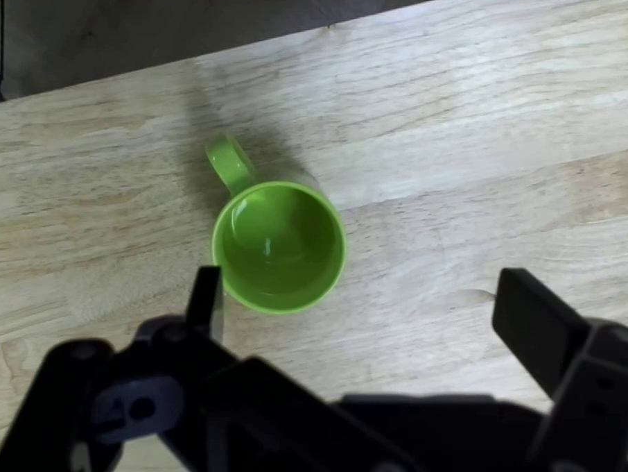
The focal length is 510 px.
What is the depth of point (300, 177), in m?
0.35
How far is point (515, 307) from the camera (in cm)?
14.8
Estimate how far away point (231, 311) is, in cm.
42.7
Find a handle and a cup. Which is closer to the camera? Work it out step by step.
Handle: at (228, 158), depth ≈ 32.1 cm
Cup: at (278, 234), depth ≈ 39.9 cm
Compare the depths: 32.1 < 39.9
Answer: handle
